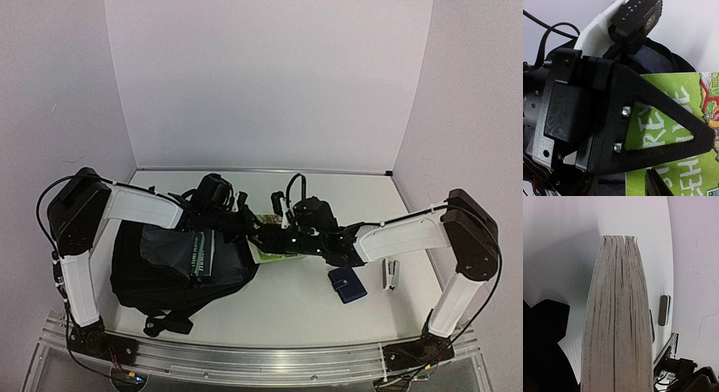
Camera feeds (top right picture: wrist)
> Figure out whether the green cover @ (683, 173) lies left or right of the hand. Tell me briefly.
Right, that's it.
